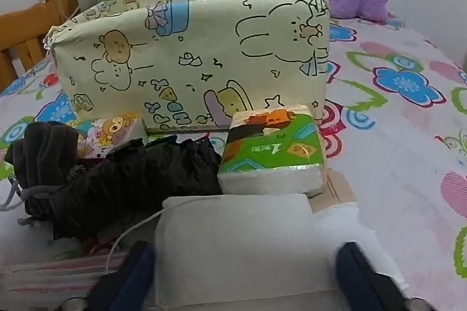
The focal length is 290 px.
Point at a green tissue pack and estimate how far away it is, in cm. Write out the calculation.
Position in the image: (272, 152)
Opposite edges: (224, 148), (324, 152)
Size in pixels = √((324 - 224)² + (152 - 148)²) = 100 px
Actual size ≈ 5.4 cm
Depth = focal length · actual size / size in pixels = 290 · 5.4 / 100 = 15.7 cm
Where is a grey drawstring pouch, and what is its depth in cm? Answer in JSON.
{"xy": [43, 157], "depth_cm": 14.2}
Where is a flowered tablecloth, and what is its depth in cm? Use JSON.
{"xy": [462, 177], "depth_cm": 16.6}
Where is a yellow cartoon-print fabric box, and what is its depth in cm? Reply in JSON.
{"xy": [195, 67], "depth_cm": 17.6}
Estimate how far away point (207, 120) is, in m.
0.206
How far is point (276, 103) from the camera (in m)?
0.194
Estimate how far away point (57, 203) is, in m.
0.127
